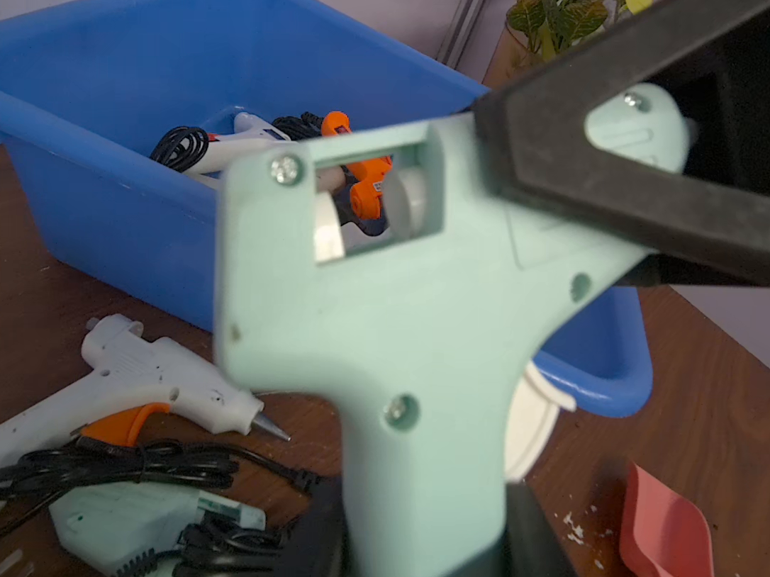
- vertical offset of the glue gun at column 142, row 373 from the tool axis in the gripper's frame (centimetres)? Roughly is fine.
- 9 cm down.
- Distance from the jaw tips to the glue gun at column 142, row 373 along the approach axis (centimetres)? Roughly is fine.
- 13 cm.
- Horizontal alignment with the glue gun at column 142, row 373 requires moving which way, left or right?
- Left.
